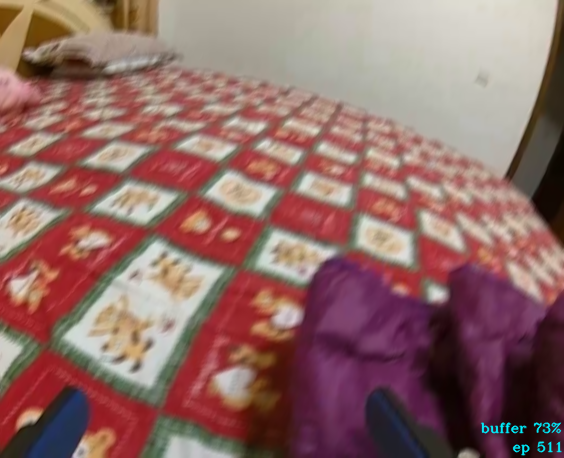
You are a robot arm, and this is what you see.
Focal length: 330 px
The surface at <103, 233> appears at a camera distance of 295 millimetres.
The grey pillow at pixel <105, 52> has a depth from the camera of 934 millimetres.
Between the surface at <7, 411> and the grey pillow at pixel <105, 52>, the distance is 1187 millimetres.
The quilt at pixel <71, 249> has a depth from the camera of 264 millimetres.
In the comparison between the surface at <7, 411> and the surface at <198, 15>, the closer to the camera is the surface at <7, 411>.
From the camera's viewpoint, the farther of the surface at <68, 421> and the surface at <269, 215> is the surface at <269, 215>.
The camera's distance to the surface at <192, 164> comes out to 457 millimetres.
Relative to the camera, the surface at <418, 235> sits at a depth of 452 millimetres.
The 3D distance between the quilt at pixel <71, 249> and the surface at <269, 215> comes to 230 millimetres.
